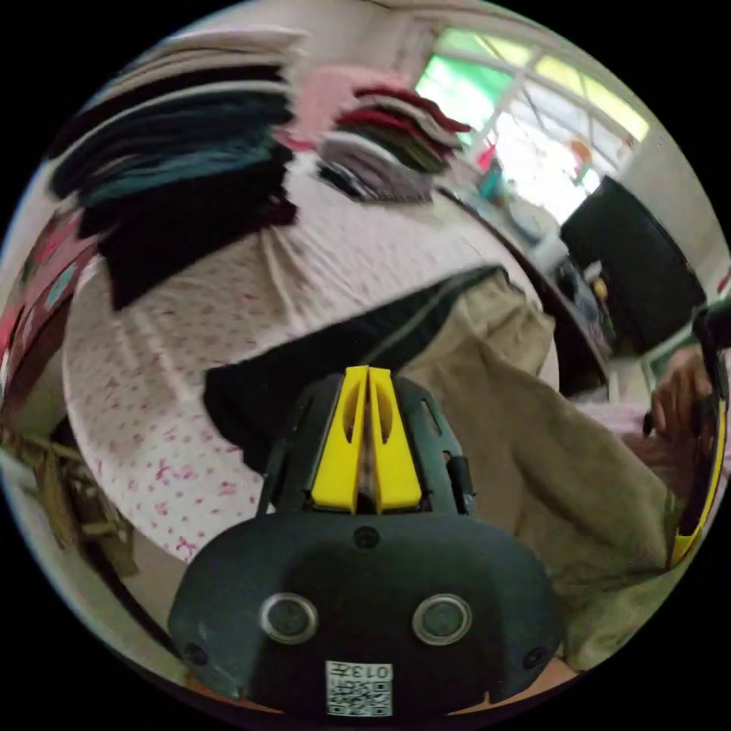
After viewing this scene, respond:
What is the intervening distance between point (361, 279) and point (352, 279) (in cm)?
2.1

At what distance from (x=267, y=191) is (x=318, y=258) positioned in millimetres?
217

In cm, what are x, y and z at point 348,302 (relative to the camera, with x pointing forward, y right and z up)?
(41.1, -4.2, 13.7)

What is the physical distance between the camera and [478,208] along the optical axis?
39.67 inches

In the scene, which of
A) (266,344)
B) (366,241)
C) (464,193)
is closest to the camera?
(266,344)

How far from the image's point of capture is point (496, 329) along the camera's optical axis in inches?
18.21

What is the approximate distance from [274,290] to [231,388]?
8.67 inches

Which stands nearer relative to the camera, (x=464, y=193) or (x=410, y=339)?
(x=410, y=339)

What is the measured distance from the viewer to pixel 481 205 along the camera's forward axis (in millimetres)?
1098

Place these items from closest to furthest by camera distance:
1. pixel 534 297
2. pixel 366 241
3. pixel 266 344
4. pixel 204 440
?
pixel 204 440 < pixel 266 344 < pixel 366 241 < pixel 534 297

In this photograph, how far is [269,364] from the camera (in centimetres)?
27.1

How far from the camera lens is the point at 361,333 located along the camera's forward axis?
34.6 cm

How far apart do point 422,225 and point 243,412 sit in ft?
2.74

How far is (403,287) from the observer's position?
48.2 centimetres

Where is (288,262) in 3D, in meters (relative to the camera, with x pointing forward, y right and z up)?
(0.410, -0.174, 0.236)

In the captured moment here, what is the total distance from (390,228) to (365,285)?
317 millimetres

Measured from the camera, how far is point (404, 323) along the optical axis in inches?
14.94

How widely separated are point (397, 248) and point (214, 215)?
1.563ft

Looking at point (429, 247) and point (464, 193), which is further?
point (464, 193)

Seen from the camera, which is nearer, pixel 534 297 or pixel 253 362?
pixel 253 362

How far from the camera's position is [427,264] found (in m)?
0.56

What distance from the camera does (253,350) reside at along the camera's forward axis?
12.32 inches

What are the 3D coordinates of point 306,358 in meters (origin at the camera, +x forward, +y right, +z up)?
(0.299, -0.090, 0.019)
